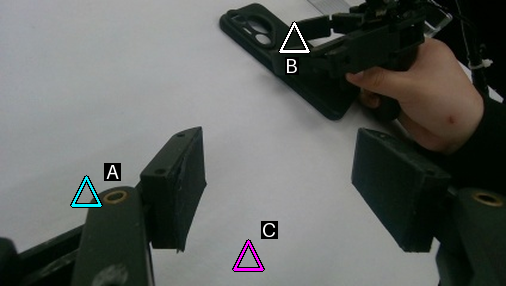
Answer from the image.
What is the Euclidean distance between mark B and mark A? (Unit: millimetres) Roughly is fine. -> about 256 mm
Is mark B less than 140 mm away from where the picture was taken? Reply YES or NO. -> NO
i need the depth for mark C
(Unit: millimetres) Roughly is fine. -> about 162 mm
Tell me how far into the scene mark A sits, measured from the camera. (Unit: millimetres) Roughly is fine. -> about 148 mm
